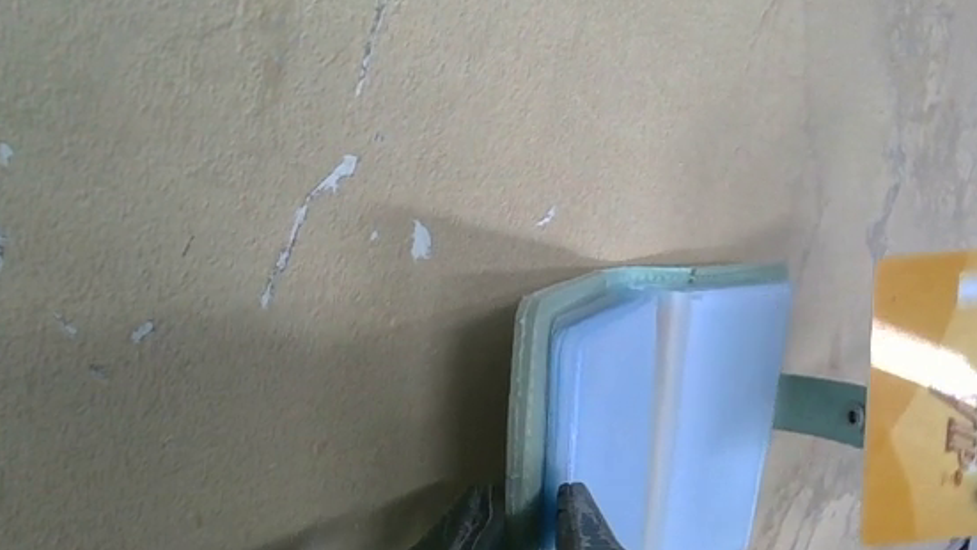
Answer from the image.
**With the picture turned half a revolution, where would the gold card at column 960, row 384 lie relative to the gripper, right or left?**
left

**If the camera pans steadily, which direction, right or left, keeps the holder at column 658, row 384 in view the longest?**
right

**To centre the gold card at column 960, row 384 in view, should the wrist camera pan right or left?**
right

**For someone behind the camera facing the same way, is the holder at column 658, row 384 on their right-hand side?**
yes

